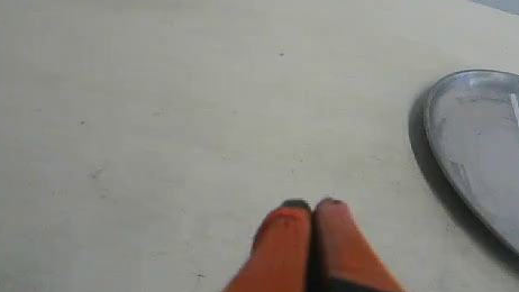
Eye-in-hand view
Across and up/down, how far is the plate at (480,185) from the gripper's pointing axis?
Right 0.131 meters, down 0.147 meters.
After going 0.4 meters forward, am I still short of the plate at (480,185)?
No.
